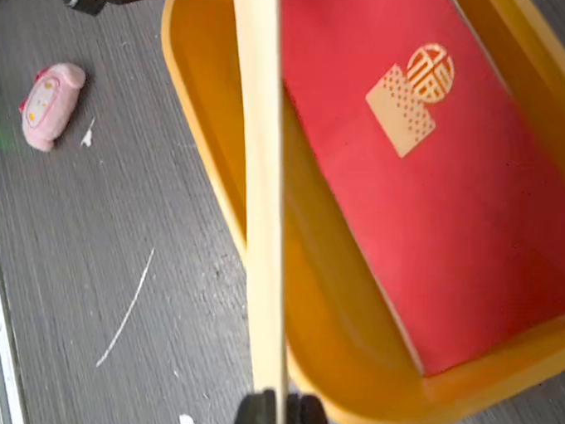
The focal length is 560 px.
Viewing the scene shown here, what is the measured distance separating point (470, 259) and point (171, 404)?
0.680 ft

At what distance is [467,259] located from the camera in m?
0.258

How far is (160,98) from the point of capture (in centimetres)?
38.9

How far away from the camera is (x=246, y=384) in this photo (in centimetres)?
34.7

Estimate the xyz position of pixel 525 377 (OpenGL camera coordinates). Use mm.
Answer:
(91, -55, -219)

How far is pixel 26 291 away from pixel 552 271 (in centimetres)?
35.4

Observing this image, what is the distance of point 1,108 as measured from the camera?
457 millimetres

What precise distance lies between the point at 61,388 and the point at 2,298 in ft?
0.272

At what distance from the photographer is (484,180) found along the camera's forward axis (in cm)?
24.7

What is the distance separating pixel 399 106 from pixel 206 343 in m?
0.184

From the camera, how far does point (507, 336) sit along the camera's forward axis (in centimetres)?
25.3

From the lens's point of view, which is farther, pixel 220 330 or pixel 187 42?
pixel 220 330

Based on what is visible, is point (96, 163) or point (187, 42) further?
point (96, 163)

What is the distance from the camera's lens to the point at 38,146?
1.374 feet

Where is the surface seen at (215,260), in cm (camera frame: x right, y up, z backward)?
(-4.2, -2.6, -36.2)

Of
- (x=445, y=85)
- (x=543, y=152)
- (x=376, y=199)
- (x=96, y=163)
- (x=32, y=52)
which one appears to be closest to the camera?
(x=543, y=152)

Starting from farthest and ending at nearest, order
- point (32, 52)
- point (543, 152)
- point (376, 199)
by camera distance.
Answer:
point (32, 52), point (376, 199), point (543, 152)

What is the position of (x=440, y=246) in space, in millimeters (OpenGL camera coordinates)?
(74, -13, -265)

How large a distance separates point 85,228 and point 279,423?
0.349m

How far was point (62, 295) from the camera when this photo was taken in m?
0.412

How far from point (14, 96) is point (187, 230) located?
200 millimetres

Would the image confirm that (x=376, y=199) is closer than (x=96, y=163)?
Yes

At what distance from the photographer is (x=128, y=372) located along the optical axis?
0.383m
